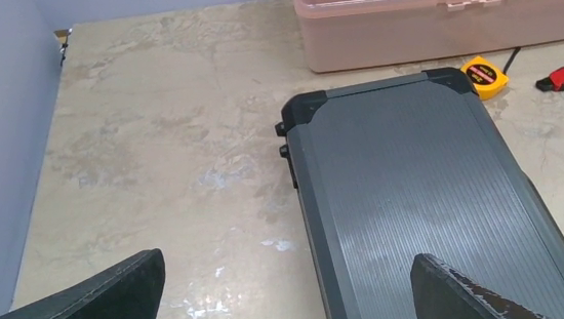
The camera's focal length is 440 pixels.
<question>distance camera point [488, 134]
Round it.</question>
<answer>0.42 m</answer>
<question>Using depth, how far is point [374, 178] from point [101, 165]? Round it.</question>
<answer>0.35 m</answer>
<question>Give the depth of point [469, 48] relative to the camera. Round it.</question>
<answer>0.61 m</answer>
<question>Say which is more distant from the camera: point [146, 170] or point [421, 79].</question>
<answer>point [146, 170]</answer>
